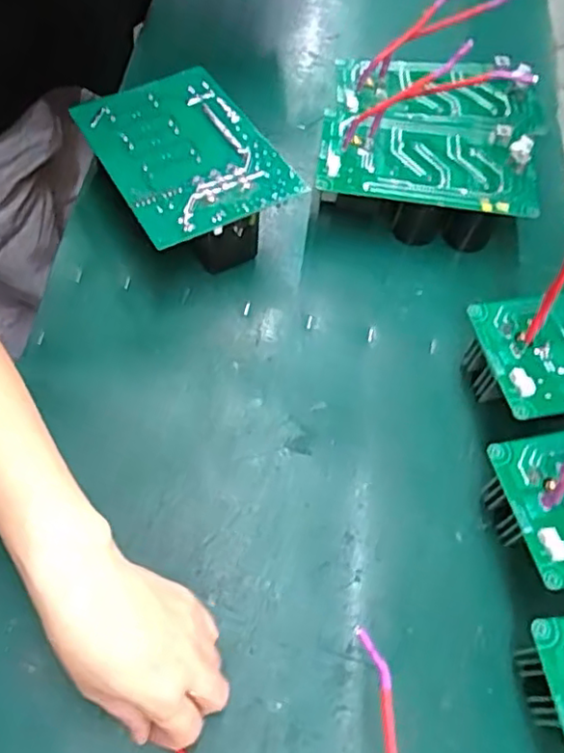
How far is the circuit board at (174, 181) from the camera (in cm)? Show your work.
Opposite edges: (104, 97), (251, 260)
True span ≈ 16.8 cm
Span in the image = √((251 - 104)² + (260 - 97)²) = 219 px
Focal length ≈ 620 px
Depth = focal length · true span / span in the image = 620 · 16.8 / 219 = 47.6 cm
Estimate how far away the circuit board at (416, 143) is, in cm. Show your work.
Opposite edges: (317, 155), (535, 155)
True span ≈ 17.2 cm
Span in the image = 535 - 317 = 218 px
Depth = focal length · true span / span in the image = 620 · 17.2 / 218 = 48.9 cm
